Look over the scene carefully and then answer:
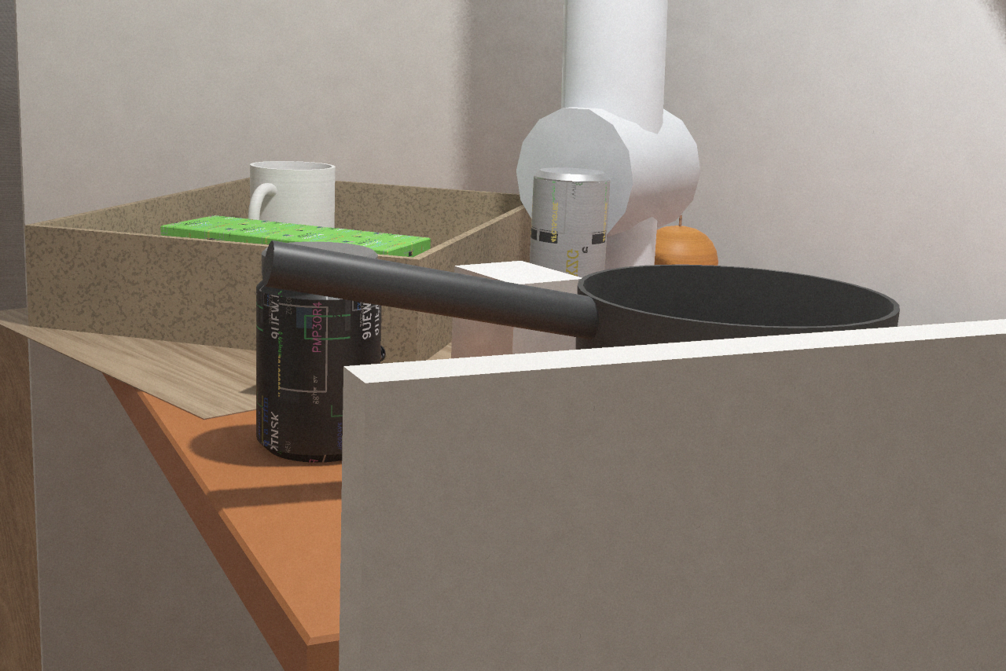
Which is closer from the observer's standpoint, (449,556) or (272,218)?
(449,556)

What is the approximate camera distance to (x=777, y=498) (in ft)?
1.481

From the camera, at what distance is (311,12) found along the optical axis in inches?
54.64

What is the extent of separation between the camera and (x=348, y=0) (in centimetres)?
140.2

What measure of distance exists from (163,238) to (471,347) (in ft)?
0.833

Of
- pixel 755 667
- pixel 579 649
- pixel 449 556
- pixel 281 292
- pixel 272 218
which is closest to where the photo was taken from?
pixel 449 556

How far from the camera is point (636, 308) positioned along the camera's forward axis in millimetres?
764

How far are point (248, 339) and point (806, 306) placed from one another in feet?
1.274

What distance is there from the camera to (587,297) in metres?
0.662

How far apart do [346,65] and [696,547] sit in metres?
1.071

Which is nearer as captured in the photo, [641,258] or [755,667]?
[755,667]

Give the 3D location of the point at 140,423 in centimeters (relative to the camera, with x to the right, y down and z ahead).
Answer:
(-22.5, 5.4, 79.9)

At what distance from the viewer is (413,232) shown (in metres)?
1.277

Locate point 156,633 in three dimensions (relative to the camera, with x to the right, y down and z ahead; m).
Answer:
(-0.395, 0.340, 1.470)

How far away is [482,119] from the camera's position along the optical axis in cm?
150.0

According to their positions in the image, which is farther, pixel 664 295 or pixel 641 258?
pixel 641 258

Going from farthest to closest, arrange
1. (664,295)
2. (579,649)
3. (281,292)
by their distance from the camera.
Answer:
(664,295), (281,292), (579,649)

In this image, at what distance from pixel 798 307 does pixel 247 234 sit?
42.9 centimetres

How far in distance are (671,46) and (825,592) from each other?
114.5 centimetres

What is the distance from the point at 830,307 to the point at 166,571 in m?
0.956

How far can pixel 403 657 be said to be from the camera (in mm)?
401

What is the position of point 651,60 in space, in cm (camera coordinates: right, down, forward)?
(10.8, -20.0, 94.0)

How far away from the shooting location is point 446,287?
0.628 meters
